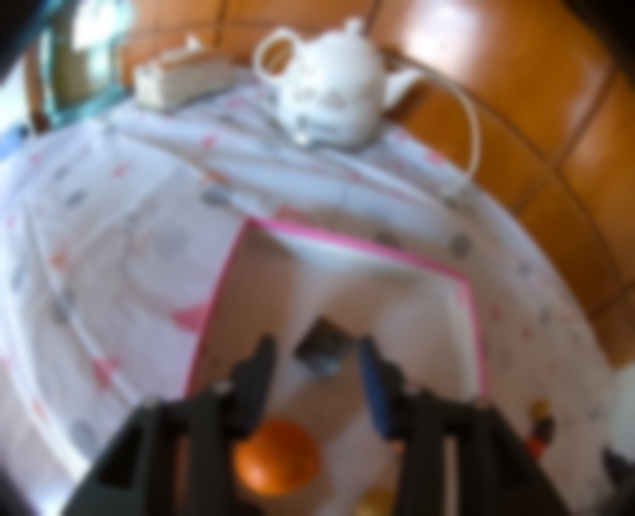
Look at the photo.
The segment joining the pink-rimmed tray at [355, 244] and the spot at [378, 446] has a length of 137 mm.
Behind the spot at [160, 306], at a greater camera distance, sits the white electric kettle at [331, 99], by 92 mm.
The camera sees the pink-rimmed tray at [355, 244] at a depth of 170 mm.
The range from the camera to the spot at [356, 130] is 275 mm.
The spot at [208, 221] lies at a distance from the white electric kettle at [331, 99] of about 198 mm.
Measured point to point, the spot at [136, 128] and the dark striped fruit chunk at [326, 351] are 390 mm apart.
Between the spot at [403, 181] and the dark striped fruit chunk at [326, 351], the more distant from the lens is the spot at [403, 181].
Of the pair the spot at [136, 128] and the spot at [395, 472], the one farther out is the spot at [136, 128].
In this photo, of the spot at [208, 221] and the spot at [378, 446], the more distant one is the spot at [208, 221].
